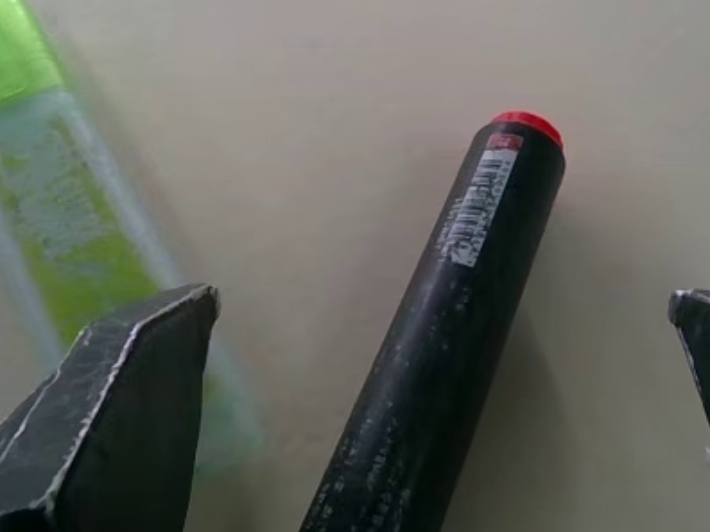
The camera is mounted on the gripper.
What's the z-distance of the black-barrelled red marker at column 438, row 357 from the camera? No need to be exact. ~11 centimetres
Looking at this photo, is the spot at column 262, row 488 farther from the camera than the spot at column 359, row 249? no
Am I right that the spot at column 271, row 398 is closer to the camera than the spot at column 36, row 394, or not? no
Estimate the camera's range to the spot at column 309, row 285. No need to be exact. ~13 centimetres
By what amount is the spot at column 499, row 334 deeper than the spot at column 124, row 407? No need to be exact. ~4 centimetres
